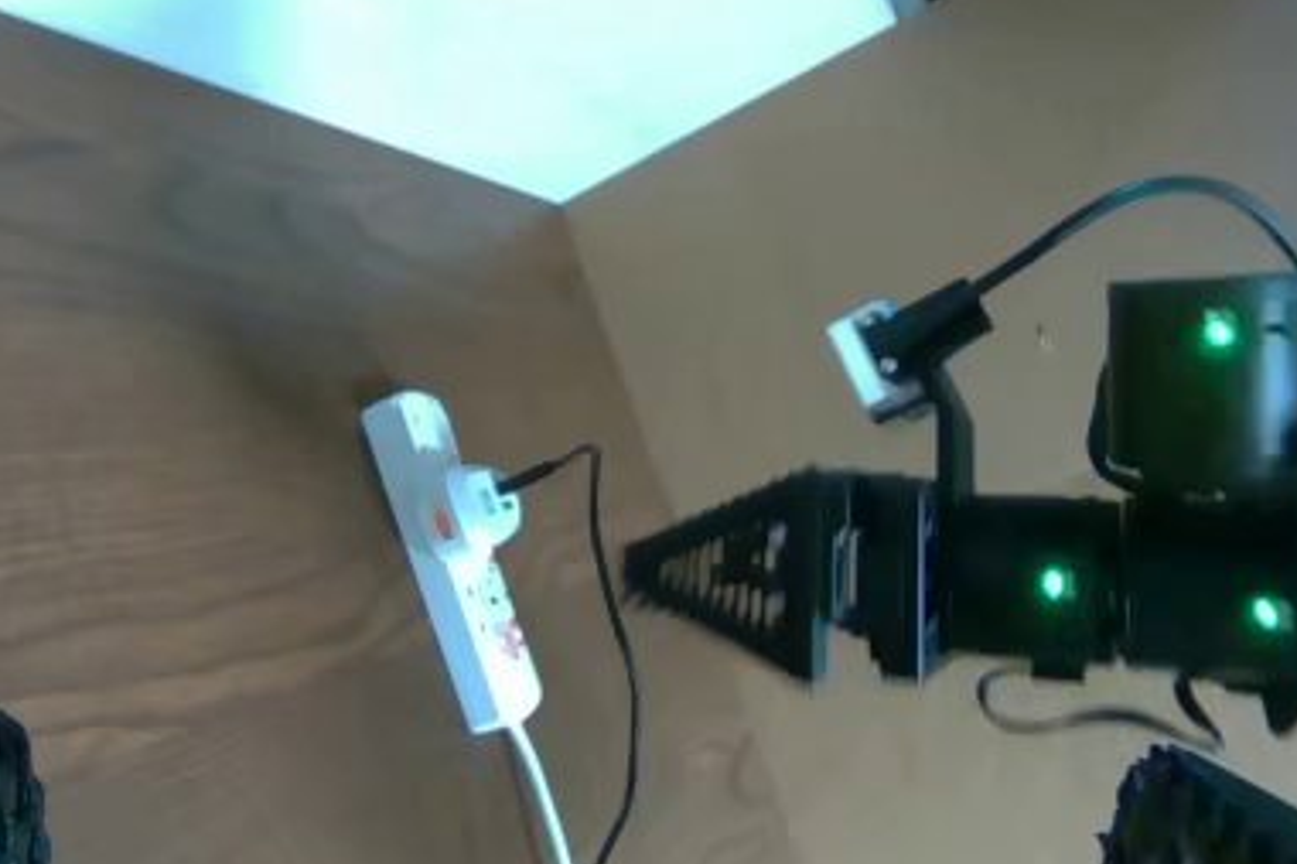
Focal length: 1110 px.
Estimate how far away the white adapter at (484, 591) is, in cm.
66.2
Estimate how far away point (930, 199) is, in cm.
92.7
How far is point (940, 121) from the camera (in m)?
0.92
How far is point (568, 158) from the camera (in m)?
0.99
